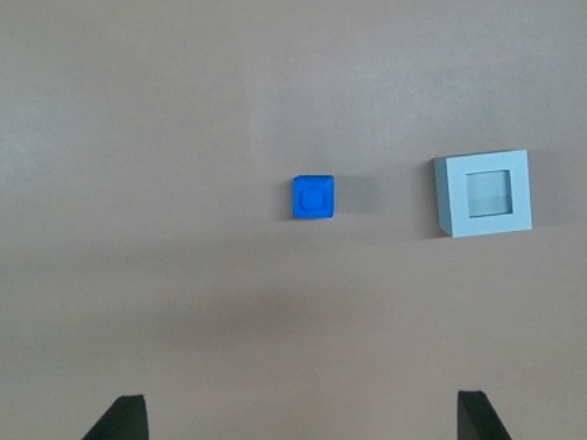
Say the depth of the spot at <579, 179>.
1: 63.2 cm
2: 100.3 cm
3: 39.8 cm
4: 159.3 cm
Answer: 1: 63.2 cm
Could you tell me how far apart the spot at <457, 135> and the spot at <445, 158> really are?
1: 7.2 cm
2: 4.9 cm
Answer: 1: 7.2 cm
What's the distance from my viewpoint to the spot at <445, 158>?
1: 33.7 cm
2: 58.6 cm
Answer: 2: 58.6 cm
So is the spot at <105, 147> further from the camera than 100 cm, would you say?
1: Yes
2: No
Answer: 2: No
What's the distance to the spot at <406, 427> from the camera position?
1: 69.5 cm
2: 37.5 cm
Answer: 1: 69.5 cm
